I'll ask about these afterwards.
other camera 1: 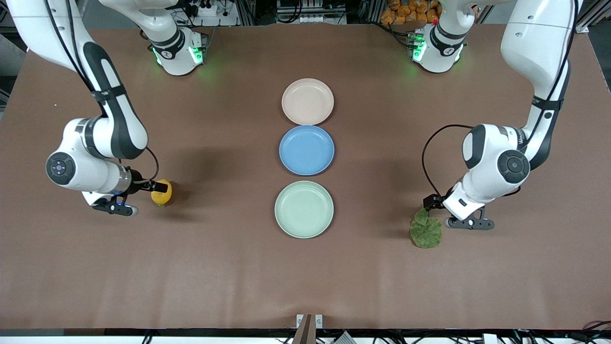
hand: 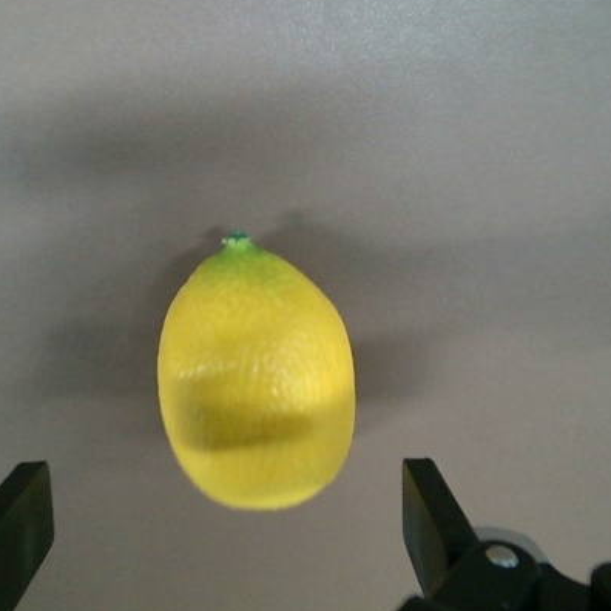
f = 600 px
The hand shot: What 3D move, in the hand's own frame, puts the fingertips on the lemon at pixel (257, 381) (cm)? 0.8 to the right / 2.1 up / 1.1 forward
